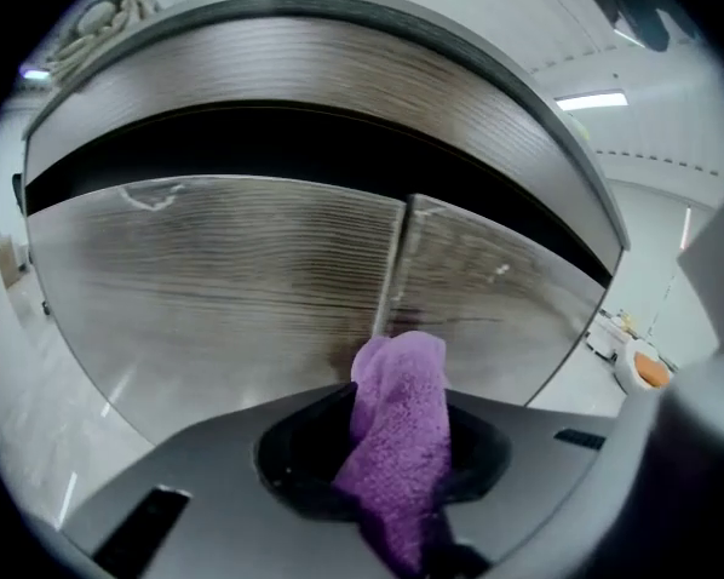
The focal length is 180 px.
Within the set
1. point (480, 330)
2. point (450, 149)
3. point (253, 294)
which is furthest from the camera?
point (480, 330)

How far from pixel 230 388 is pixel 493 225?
207 millimetres

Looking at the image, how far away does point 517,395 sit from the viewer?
21.1 cm

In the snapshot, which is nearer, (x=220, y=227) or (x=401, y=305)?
(x=220, y=227)

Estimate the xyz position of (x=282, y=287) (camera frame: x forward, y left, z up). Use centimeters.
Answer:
(8.6, 3.9, 0.1)

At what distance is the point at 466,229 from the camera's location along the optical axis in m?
0.087

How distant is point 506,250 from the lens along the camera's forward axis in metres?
0.095

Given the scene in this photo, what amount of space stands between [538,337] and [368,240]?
0.690 feet

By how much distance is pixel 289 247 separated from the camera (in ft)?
0.258

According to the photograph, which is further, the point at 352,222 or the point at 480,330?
the point at 480,330

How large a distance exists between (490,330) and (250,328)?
168mm

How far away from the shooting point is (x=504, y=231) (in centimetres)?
8.9

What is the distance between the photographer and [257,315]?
9.1cm

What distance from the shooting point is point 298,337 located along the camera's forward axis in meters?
0.101

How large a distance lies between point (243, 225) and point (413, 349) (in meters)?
0.095

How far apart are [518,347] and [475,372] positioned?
0.055 meters

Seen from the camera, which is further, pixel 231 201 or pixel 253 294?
pixel 253 294

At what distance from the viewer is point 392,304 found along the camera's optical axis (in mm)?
100

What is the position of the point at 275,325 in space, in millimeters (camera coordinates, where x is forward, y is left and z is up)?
(95, 47, -19)

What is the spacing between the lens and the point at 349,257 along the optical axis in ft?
0.279

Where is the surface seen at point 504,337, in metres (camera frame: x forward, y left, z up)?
(0.132, -0.124, -0.042)

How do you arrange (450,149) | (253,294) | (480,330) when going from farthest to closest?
(480,330) > (253,294) > (450,149)
